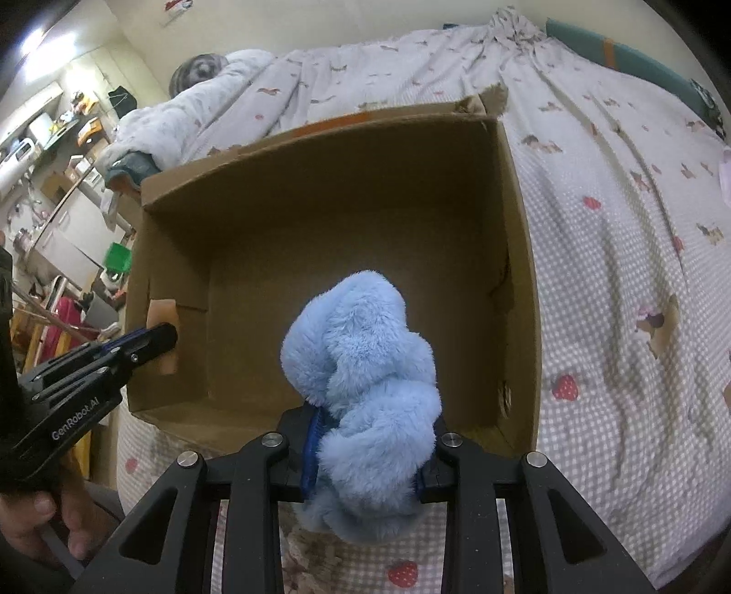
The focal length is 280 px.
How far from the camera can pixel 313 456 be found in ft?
0.248

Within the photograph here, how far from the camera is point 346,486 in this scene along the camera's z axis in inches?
2.67

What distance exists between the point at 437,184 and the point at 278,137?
0.782 ft

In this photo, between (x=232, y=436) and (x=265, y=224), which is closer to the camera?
(x=232, y=436)

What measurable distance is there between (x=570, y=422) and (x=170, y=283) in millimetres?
356

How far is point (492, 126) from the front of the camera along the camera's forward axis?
0.374 feet

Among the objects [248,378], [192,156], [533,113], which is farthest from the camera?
[192,156]

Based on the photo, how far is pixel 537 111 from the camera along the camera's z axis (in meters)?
0.331

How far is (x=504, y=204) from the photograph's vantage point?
125mm

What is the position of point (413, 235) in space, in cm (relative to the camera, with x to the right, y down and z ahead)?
(4.1, -6.7, 22.2)

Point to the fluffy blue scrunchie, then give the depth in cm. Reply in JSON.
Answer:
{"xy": [366, 379], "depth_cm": 8.2}

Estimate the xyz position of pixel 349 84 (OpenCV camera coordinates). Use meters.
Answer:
(-0.037, -0.617, 0.559)

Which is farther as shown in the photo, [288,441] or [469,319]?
[469,319]

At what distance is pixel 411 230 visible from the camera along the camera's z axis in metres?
0.222

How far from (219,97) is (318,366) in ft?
2.978

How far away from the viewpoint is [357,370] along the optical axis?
82 mm

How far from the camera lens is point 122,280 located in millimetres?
1553

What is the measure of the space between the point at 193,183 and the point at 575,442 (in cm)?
33.2
